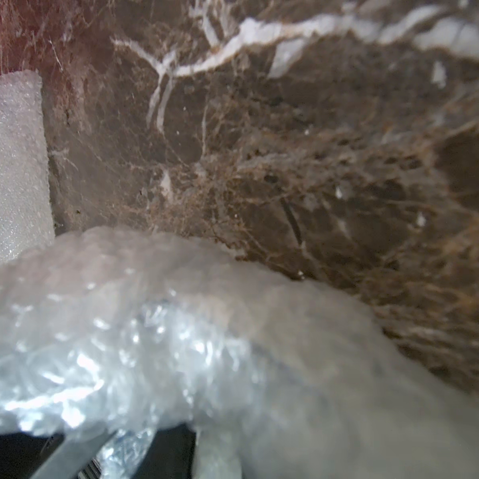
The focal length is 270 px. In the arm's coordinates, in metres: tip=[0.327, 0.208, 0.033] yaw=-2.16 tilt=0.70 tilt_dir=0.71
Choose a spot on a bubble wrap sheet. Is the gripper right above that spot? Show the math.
Bubble wrap sheet: pixel (0, 102)
Spot straight below the gripper: (260, 349)
Offset right in the image ≈ -0.289 m
Offset up in the image ≈ 0.119 m
Image right, in the arm's axes = (cos(yaw), sin(yaw)) = (cos(-2.16), sin(-2.16)) = (-0.556, -0.831)
Image up, in the arm's axes = (-sin(yaw), cos(yaw)) = (0.831, -0.556)
Move = offset right * image right + offset up * image up = -0.289 * (-0.556, -0.831) + 0.119 * (0.831, -0.556) = (0.260, 0.174) m
Target = tip + move = (0.327, 0.208) + (0.260, 0.174) = (0.587, 0.382) m
Length of the move = sqrt(0.260^2 + 0.174^2) = 0.313 m
Lined up (within 0.02 m)? 0.313 >= 0.02, so no
